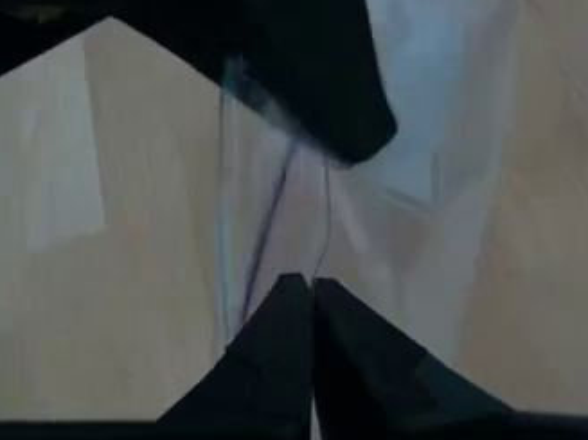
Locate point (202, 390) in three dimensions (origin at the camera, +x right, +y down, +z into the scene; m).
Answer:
(-0.010, 0.019, 0.064)

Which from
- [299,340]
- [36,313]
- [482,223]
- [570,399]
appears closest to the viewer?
[299,340]

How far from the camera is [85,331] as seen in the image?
0.264 meters

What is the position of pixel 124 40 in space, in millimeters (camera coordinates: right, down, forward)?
(-91, -97, 302)

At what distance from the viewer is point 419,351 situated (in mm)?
74

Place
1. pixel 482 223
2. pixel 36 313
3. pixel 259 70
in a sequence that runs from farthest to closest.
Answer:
pixel 36 313 > pixel 482 223 > pixel 259 70

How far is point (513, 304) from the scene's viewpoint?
23.7 centimetres

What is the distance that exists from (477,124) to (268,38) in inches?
7.13

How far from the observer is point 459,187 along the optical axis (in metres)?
0.253

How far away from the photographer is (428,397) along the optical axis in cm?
6.2

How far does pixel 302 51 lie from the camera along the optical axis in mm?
102

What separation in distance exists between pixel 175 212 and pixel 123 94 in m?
0.074

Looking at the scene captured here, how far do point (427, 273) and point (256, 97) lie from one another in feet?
0.503

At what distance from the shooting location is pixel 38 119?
0.299 meters

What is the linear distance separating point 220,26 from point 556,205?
0.188 metres

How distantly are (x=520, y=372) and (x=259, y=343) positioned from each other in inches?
7.26

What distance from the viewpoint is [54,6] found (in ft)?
0.376

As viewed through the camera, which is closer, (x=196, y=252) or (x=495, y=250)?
(x=495, y=250)

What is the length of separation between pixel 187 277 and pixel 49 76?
0.466 feet

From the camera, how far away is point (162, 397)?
0.250 metres

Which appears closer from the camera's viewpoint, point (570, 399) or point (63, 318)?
point (570, 399)

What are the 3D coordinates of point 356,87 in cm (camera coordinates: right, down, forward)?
(1.2, -2.5, 11.1)

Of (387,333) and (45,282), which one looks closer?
(387,333)
